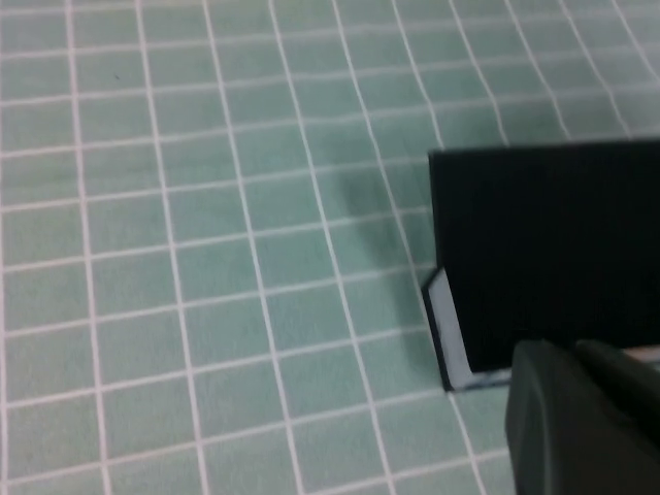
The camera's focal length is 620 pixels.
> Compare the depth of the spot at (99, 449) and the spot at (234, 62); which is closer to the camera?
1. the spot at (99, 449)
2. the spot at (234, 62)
1
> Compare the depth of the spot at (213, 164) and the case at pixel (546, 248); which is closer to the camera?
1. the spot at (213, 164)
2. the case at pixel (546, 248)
2
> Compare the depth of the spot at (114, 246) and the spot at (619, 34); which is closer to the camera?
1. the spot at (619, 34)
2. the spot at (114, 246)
2
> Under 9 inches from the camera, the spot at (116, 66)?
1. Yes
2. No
2
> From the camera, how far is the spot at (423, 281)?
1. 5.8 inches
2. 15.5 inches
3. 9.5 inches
2
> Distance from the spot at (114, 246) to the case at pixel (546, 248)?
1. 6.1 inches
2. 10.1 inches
2
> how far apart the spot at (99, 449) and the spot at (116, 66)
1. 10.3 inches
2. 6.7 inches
1
